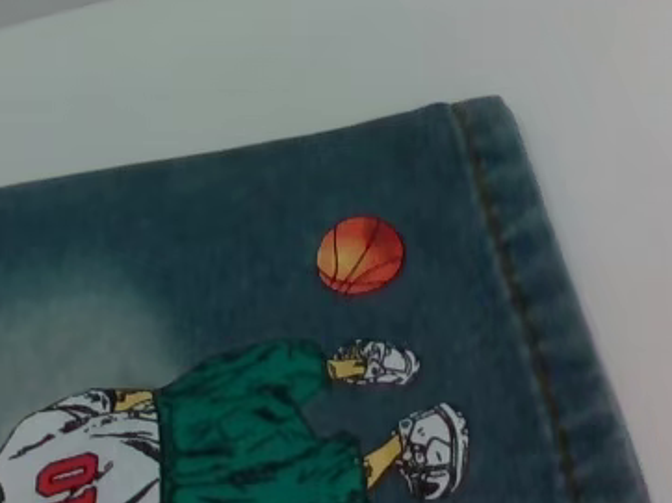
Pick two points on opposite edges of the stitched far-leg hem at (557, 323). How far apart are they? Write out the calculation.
Real size ~ 1.6 cm
Endpoints: (522, 334), (584, 315)
Size in pixels = sqrt((584 - 522)**2 + (334 - 315)**2) = 65 px
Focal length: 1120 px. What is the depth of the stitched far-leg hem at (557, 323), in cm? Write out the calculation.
Depth = focal length * real size / size in pixels = 1120 * 1.6 / 65 = 27.6 cm
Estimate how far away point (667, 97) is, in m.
0.323
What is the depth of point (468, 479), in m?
0.265
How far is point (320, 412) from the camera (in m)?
0.292
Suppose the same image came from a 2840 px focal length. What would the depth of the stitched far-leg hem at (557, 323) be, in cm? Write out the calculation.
Depth = focal length * real size / size in pixels = 2840 * 1.6 / 65 = 69.9 cm
